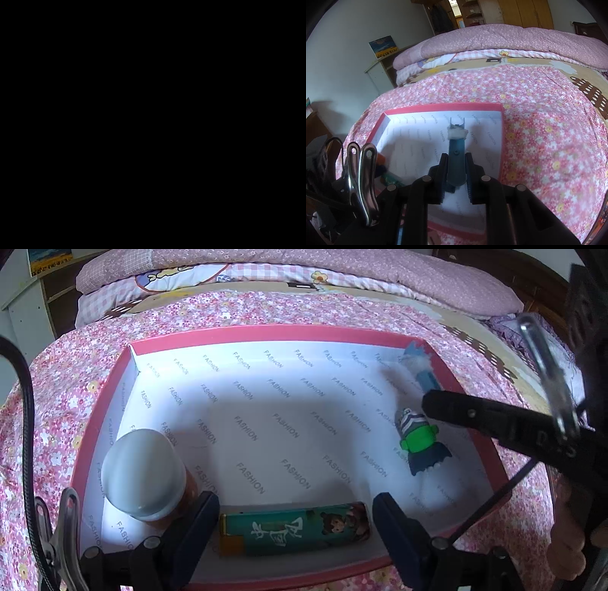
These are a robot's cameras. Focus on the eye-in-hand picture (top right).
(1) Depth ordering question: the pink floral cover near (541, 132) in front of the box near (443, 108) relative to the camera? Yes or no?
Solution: yes
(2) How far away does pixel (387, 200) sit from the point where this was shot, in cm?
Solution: approximately 5.2 cm
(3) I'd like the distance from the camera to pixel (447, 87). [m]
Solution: approximately 0.328 m
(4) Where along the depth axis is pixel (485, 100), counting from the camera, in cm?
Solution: approximately 24.1 cm
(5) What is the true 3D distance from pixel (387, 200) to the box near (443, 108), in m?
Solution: approximately 0.170 m
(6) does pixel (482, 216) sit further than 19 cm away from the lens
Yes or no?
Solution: no
